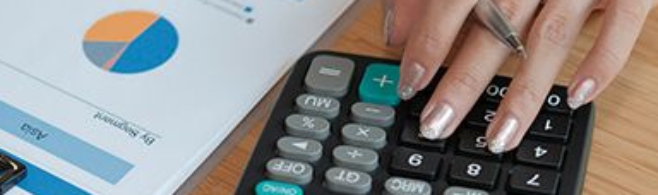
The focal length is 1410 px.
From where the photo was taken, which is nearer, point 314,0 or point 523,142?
point 523,142

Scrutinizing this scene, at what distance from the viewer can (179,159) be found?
691mm

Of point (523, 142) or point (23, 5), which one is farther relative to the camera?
point (23, 5)

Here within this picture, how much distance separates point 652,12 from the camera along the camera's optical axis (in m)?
0.77

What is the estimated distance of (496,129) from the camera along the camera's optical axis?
66cm

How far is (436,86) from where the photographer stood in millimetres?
706

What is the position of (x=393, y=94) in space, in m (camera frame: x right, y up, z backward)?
(0.03, 0.00, -0.69)

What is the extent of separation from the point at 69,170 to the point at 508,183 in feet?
0.69

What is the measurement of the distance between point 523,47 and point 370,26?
93 millimetres

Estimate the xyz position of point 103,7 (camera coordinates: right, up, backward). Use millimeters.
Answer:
(-124, 49, -776)

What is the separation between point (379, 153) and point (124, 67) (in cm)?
16

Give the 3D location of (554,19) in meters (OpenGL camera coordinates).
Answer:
(0.12, 0.04, -0.73)

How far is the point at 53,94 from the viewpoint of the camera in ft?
2.37

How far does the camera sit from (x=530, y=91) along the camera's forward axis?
2.23 feet

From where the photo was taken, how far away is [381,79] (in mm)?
702

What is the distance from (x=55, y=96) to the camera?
2.37ft

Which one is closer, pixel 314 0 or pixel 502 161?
pixel 502 161

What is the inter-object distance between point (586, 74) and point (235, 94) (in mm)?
178

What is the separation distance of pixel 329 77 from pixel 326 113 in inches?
1.1

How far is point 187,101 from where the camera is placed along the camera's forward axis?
0.72m

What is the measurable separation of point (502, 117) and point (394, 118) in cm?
5
